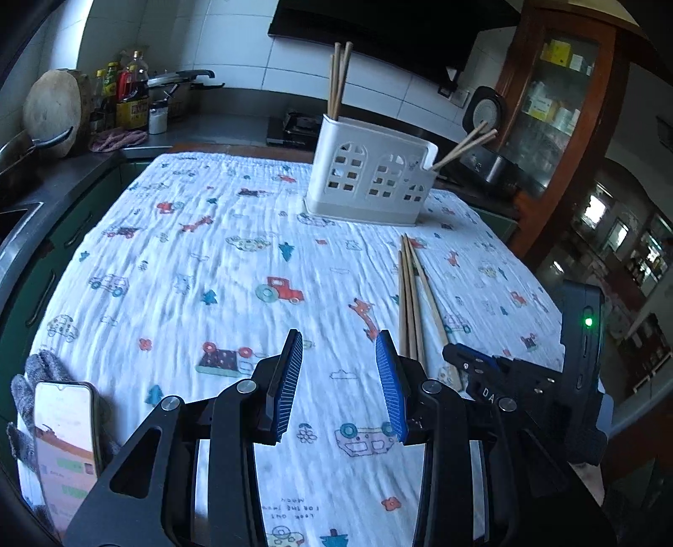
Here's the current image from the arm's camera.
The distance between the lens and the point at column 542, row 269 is 1398 mm.
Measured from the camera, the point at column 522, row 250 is 1013 mm away.
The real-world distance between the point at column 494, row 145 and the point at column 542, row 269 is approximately 926 mm.
